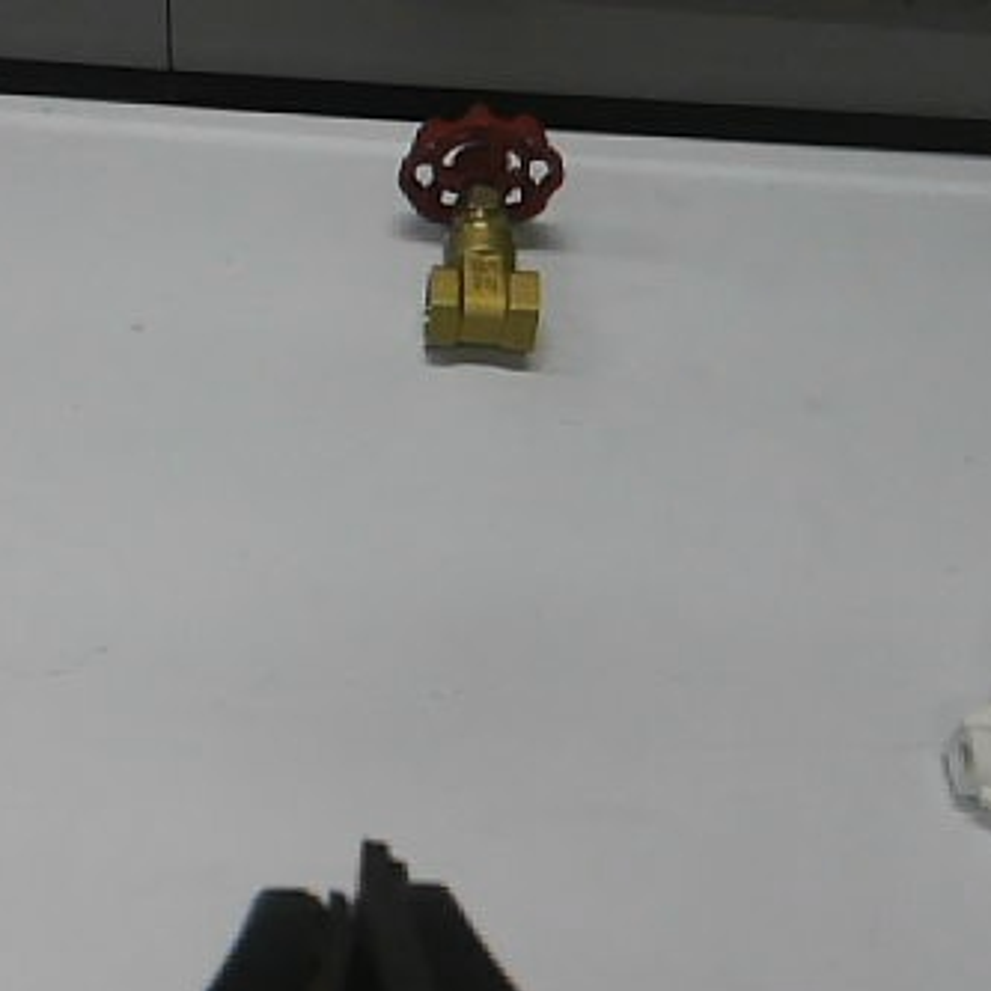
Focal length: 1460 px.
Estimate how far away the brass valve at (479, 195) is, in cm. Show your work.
Real size ≈ 7.5 cm
Opposite edges: (469, 343), (485, 108)
Apparent size = sqrt((485 - 469)^2 + (343 - 108)^2) = 236 px
Distance from the camera = focal length * real size / apparent size = 1460 * 7.5 / 236 = 46.4 cm
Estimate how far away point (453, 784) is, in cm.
36.7
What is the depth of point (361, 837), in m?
0.357
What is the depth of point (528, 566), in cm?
41.2
